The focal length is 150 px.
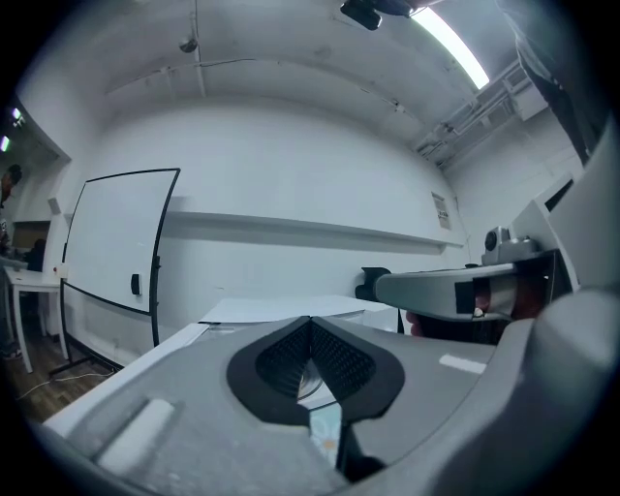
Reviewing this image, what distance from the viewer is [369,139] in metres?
1.558

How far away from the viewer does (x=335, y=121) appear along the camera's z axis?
146.6cm

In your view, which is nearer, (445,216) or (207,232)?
(207,232)

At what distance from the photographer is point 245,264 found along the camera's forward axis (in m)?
1.028

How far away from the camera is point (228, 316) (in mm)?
248

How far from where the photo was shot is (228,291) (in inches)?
37.64

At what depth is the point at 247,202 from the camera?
0.974 meters

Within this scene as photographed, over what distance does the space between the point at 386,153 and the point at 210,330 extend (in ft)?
7.375

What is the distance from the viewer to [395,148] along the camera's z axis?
170.8 cm

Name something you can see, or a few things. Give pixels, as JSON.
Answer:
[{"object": "whiteboard", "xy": [117, 243]}]

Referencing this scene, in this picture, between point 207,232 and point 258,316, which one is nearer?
point 258,316

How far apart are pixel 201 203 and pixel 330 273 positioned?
1121 millimetres

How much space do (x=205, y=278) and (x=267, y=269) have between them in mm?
470

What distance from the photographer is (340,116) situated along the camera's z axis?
1.527 m

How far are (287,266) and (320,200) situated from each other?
59.1 centimetres

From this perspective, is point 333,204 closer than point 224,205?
No

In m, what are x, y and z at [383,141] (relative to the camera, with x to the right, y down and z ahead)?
(1.015, -1.427, 1.648)

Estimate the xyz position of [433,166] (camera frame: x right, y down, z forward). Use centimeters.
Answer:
(230.0, -146.8, 203.3)
